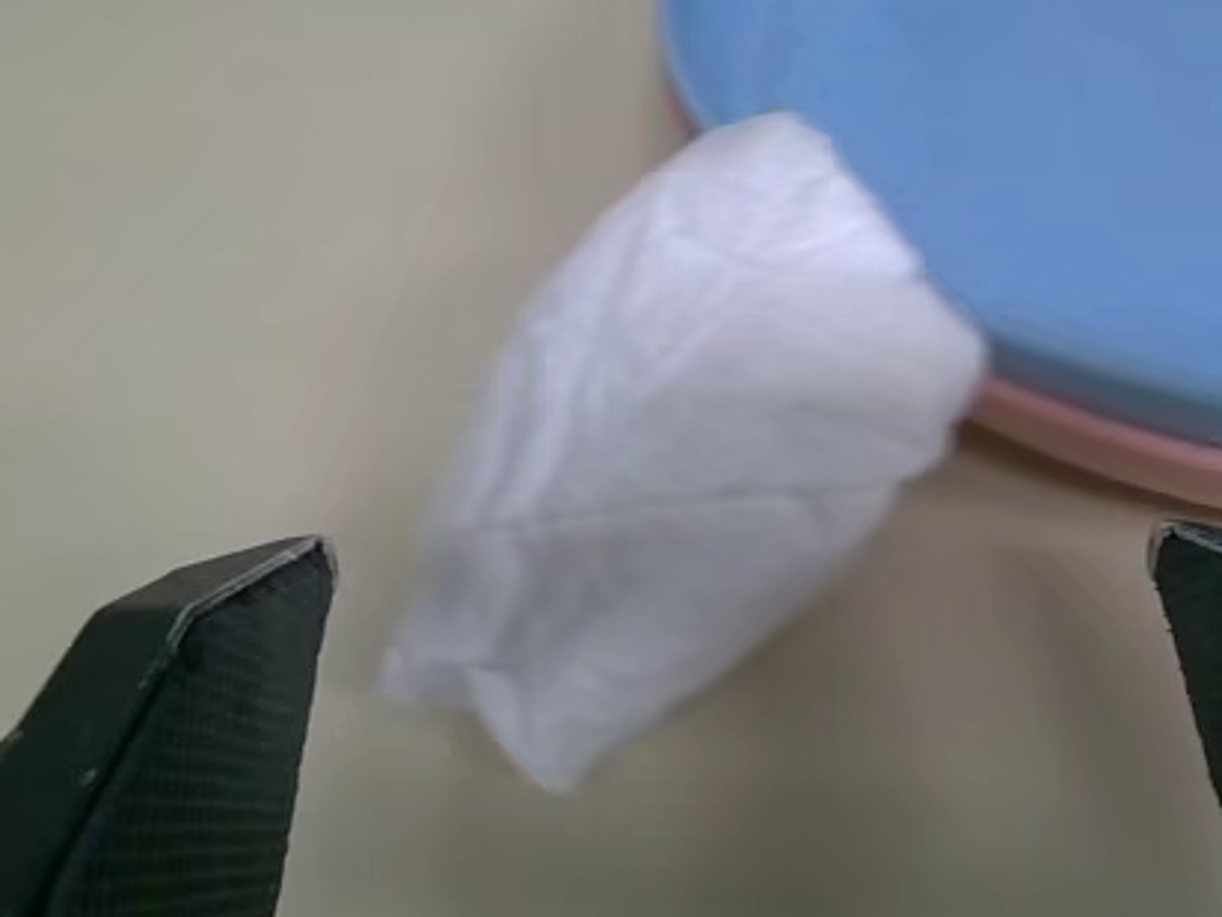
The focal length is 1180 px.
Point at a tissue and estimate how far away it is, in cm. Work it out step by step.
Position in the image: (689, 443)
Edges: (427, 705), (883, 217)
Apparent span = sqrt((883 - 427)**2 + (705 - 217)**2) = 668 px
Actual span ~ 7.2 cm
Distance = focal length * actual span / apparent span = 1180 * 7.2 / 668 = 12.7 cm
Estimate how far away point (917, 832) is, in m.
0.12
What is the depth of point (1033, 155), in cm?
17.9
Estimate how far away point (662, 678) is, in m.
0.12
